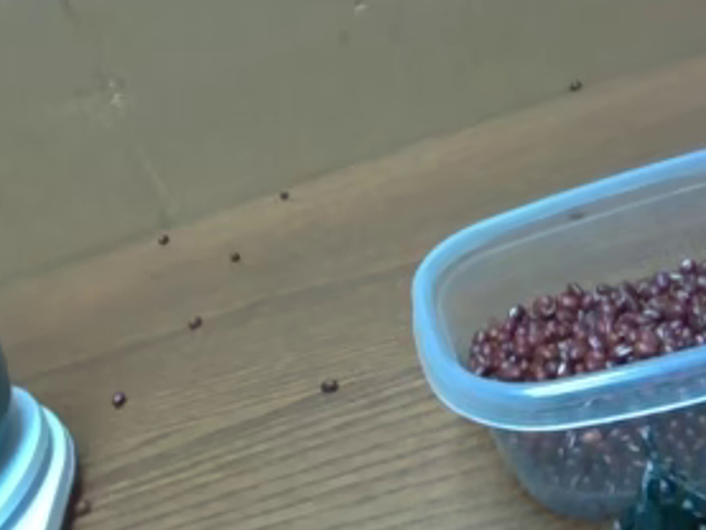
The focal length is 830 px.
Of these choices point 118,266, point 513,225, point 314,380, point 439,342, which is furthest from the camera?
point 118,266

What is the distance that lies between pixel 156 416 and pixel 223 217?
219 mm

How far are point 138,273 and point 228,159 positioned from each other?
11.1cm

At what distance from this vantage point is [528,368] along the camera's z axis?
1.046 ft

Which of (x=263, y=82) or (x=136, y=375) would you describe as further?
(x=263, y=82)

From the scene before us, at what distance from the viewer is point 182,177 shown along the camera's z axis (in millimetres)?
627

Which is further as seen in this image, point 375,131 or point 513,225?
point 375,131

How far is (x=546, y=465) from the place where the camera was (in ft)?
0.942

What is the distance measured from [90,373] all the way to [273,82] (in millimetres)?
246

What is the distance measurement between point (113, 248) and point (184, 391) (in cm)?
23.1

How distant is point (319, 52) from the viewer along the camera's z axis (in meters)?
0.586

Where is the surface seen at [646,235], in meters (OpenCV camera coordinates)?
(0.116, -0.013, 0.354)

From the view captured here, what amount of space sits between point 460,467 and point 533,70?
0.346 meters

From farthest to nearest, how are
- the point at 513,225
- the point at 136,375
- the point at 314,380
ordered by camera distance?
the point at 136,375 → the point at 314,380 → the point at 513,225

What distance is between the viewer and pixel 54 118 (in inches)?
23.52

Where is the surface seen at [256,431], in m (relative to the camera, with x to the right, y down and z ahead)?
(-0.048, 0.080, 0.402)

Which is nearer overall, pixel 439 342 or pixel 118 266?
pixel 439 342

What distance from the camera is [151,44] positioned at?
57.5cm

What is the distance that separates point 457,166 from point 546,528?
0.302 metres

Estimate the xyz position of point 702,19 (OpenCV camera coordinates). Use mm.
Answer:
(234, -168, 592)

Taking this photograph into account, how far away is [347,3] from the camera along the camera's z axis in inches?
22.47

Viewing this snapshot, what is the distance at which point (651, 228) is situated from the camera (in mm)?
353

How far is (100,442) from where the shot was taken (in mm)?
434
